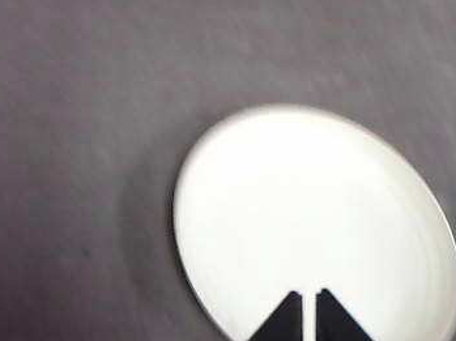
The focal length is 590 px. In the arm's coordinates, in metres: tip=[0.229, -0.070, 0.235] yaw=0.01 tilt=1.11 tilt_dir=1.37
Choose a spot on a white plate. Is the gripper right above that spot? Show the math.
White plate: at (315, 230)
Where the gripper would land: below the image
Error right in the image ~ 0.089 m
Error up in the image ~ 0.176 m
Image right, in the arm's axes = (cos(yaw), sin(yaw)) = (cos(0.01), sin(0.01)) = (1.000, 0.010)
Image up, in the arm's axes = (-sin(yaw), cos(yaw)) = (-0.010, 1.000)
Move = error right * image right + error up * image up = 0.089 * (1.000, 0.010) + 0.176 * (-0.010, 1.000) = (0.087, 0.177) m
New position = tip + move = (0.229, -0.070) + (0.087, 0.177) = (0.316, 0.107) m
Distance to move = sqrt(0.087**2 + 0.177**2) = 0.197 m
Lined up (within 0.02 m)? 0.197 >= 0.02, so no
